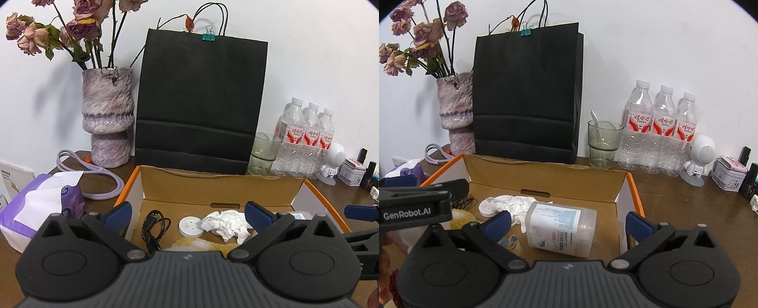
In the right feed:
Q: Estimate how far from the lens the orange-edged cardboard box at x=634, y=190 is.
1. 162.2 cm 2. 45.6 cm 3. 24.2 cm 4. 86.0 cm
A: 3
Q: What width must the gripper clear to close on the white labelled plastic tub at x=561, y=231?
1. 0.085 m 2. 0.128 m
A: 1
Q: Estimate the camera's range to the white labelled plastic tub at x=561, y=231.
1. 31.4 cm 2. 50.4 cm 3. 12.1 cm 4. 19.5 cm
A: 4
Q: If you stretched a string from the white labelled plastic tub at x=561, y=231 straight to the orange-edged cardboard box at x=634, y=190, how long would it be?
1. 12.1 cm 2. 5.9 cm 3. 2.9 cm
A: 1
